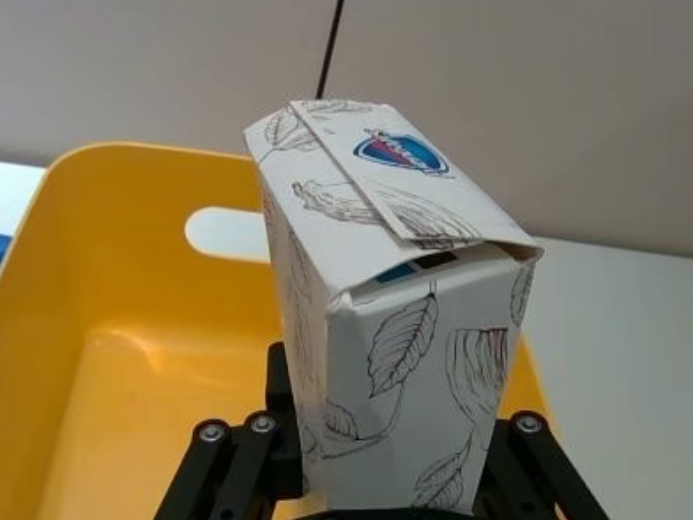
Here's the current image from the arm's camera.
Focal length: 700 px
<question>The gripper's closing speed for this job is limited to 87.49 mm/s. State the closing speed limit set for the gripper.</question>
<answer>The gripper's closing speed is limited to 87.49 mm/s.</answer>
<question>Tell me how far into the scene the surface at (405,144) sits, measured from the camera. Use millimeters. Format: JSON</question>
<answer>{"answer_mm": 130}</answer>
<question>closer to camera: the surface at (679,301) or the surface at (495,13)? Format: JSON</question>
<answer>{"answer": "surface at (495,13)"}</answer>
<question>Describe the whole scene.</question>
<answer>A black gripper holds a white carton decorated with line drawings of leaves and a blue and red oval logo. Behind it is a yellow bin with an oval handle hole, resting on a white surface. A plain pale wall or panel with a dark line running down it fills the background.</answer>
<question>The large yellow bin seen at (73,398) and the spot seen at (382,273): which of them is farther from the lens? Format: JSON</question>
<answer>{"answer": "large yellow bin"}</answer>
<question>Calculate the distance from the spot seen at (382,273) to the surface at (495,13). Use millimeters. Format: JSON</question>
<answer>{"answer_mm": 345}</answer>
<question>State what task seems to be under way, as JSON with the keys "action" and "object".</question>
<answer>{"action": "holding an item above or beside a bin, likely to pick or place it", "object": "white carton"}</answer>
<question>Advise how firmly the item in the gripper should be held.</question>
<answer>Gently, to avoid crushing the carton.</answer>
